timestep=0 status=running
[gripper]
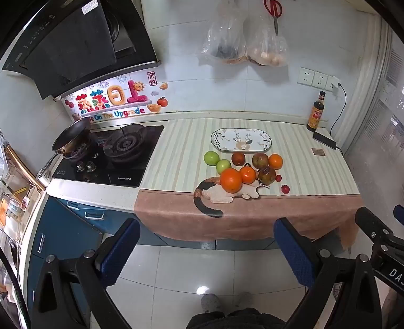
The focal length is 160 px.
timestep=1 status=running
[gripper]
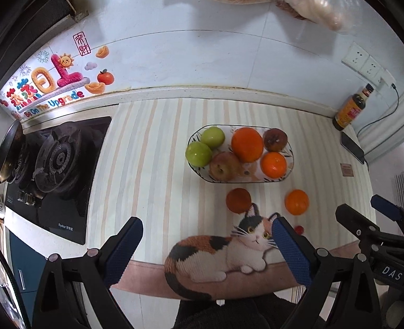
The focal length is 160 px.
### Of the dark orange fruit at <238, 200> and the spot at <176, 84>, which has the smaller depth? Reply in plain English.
Between the dark orange fruit at <238, 200> and the spot at <176, 84>, the one more in the foreground is the dark orange fruit at <238, 200>.

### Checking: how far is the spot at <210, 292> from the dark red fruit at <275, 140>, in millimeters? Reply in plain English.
The vector from the spot at <210, 292> to the dark red fruit at <275, 140> has a length of 387 millimetres.

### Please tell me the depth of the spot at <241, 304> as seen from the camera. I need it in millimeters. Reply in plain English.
The spot at <241, 304> has a depth from the camera of 256 millimetres.

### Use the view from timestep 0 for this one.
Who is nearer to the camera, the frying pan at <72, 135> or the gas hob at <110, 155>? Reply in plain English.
From the camera's viewpoint, the closer of the frying pan at <72, 135> and the gas hob at <110, 155> is the gas hob.

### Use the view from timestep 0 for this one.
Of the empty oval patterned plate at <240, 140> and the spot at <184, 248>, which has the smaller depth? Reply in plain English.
Comparing the empty oval patterned plate at <240, 140> with the spot at <184, 248>, the nearer to the camera is the empty oval patterned plate at <240, 140>.

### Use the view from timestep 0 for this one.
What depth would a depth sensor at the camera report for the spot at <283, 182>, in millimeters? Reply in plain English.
The scene depth at the spot at <283, 182> is 571 millimetres.

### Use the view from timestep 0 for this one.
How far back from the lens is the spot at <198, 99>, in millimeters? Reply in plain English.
The spot at <198, 99> is at a depth of 808 millimetres.

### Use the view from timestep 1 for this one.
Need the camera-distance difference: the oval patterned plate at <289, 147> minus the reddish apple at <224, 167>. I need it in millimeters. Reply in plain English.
The oval patterned plate at <289, 147> is more remote from the camera than the reddish apple at <224, 167> by 66 millimetres.

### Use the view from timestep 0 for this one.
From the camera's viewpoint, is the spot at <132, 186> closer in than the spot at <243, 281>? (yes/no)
yes

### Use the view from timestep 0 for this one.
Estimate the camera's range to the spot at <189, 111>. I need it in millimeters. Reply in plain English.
The distance from the camera to the spot at <189, 111> is 870 millimetres.

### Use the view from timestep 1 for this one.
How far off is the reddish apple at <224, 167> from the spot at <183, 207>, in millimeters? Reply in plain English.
The reddish apple at <224, 167> lies at a distance from the spot at <183, 207> of about 130 millimetres.

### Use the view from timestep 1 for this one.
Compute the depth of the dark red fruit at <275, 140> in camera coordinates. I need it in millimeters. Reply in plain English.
The distance between the lens and the dark red fruit at <275, 140> is 359 millimetres.

